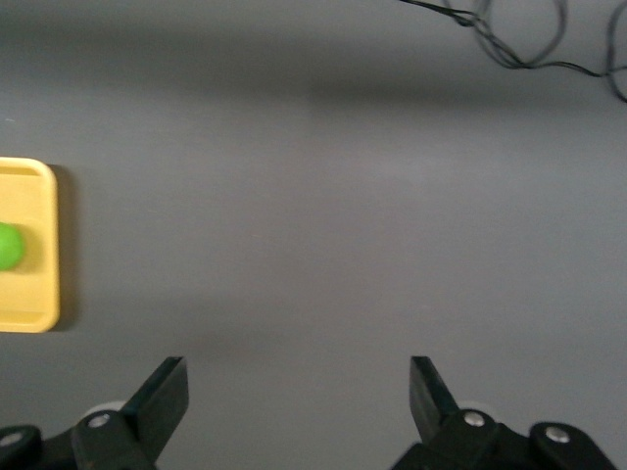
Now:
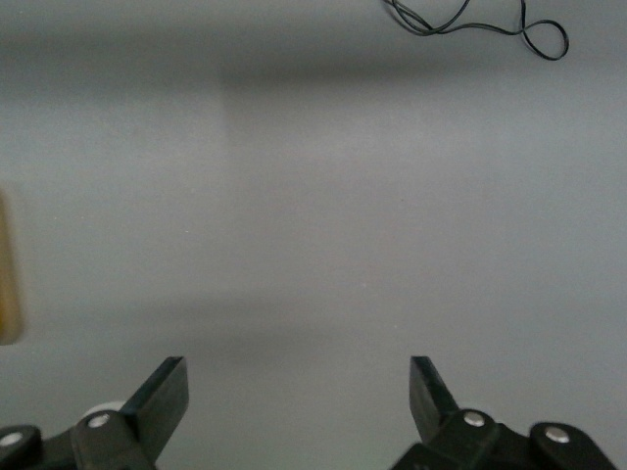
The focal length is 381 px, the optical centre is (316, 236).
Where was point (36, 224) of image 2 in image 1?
[105, 213]
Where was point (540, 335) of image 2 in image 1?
[594, 374]
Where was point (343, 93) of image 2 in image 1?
[427, 116]
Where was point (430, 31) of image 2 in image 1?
[519, 65]
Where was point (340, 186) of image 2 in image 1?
[414, 206]
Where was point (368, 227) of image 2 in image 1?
[437, 250]
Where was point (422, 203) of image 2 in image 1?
[492, 231]
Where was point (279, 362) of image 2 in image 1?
[332, 377]
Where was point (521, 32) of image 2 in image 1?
[607, 75]
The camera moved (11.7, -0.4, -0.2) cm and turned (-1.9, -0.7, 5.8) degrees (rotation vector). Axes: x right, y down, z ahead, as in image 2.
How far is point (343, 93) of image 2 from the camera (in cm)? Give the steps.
Same point in image 1: (427, 116)
Lens distortion: small
Without the rotation = (427, 116) rotated by (1.9, 0.7, -5.8) degrees = (420, 90)
Shift in x = 420 - 343 = 77 px
Pixels from centre = 420 - 316 = 104 px
Depth = (focal length · move right - pixels from centre · move ahead) / shift = (381 · 11.7 - 104 · (-0.2)) / 77 = (4457.7 - (-20.8)) / 77 = 4478.5 / 77 = 58.2 cm
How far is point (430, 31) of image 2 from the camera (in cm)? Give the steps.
Same point in image 1: (519, 65)
Lens distortion: small
Without the rotation = (519, 65) rotated by (1.9, 0.7, -5.8) degrees = (509, 28)
Shift in x = 509 - 430 = 79 px
Pixels from centre = 509 - 316 = 193 px
Depth = (focal length · move right - pixels from centre · move ahead) / shift = (381 · 11.7 - 193 · (-0.2)) / 79 = (4457.7 - (-38.6)) / 79 = 4496.3 / 79 = 56.9 cm
